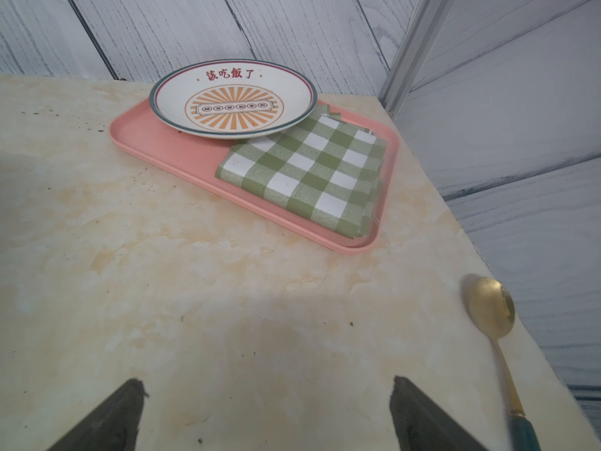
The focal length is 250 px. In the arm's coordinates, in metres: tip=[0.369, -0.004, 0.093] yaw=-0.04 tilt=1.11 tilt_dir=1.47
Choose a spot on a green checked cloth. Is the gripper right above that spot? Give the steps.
Green checked cloth: at (306, 171)
Where the gripper would land: (255, 404)
Offset right in the image ≈ 0.043 m
Offset up in the image ≈ 0.191 m
Image right, in the arm's axes = (cos(yaw), sin(yaw)) = (cos(-0.04), sin(-0.04)) = (0.999, -0.040)
Image up, in the arm's axes = (-sin(yaw), cos(yaw)) = (0.040, 0.999)
Move = offset right × image right + offset up × image up = 0.043 × (0.999, -0.040) + 0.191 × (0.040, 0.999) = (0.051, 0.189) m
Goal = tip + move = (0.369, -0.004) + (0.051, 0.189) = (0.420, 0.185) m
Length of the move = √(0.051² + 0.189²) = 0.196 m
Lined up (within 0.02 m)? 0.196 ≥ 0.02, so no
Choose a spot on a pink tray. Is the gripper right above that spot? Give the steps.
Pink tray: at (167, 149)
Where the gripper would land: (255, 404)
Offset right in the image ≈ -0.106 m
Offset up in the image ≈ 0.219 m
Image right, in the arm's axes = (cos(yaw), sin(yaw)) = (cos(-0.04), sin(-0.04)) = (0.999, -0.040)
Image up, in the arm's axes = (-sin(yaw), cos(yaw)) = (0.040, 0.999)
Move = offset right × image right + offset up × image up = -0.106 × (0.999, -0.040) + 0.219 × (0.040, 0.999) = (-0.097, 0.223) m
Goal = tip + move = (0.369, -0.004) + (-0.097, 0.223) = (0.272, 0.219) m
Length of the move = √((-0.097)² + 0.223²) = 0.243 m
Lined up (within 0.02 m)? 0.243 ≥ 0.02, so no
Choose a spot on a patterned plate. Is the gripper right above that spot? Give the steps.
Patterned plate: at (233, 98)
Where the gripper would land: (255, 404)
Offset right in the image ≈ -0.044 m
Offset up in the image ≈ 0.321 m
Image right, in the arm's axes = (cos(yaw), sin(yaw)) = (cos(-0.04), sin(-0.04)) = (0.999, -0.040)
Image up, in the arm's axes = (-sin(yaw), cos(yaw)) = (0.040, 0.999)
Move = offset right × image right + offset up × image up = -0.044 × (0.999, -0.040) + 0.321 × (0.040, 0.999) = (-0.031, 0.322) m
Goal = tip + move = (0.369, -0.004) + (-0.031, 0.322) = (0.338, 0.318) m
Length of the move = √((-0.031)² + 0.322²) = 0.323 m
Lined up (within 0.02 m)? 0.323 ≥ 0.02, so no
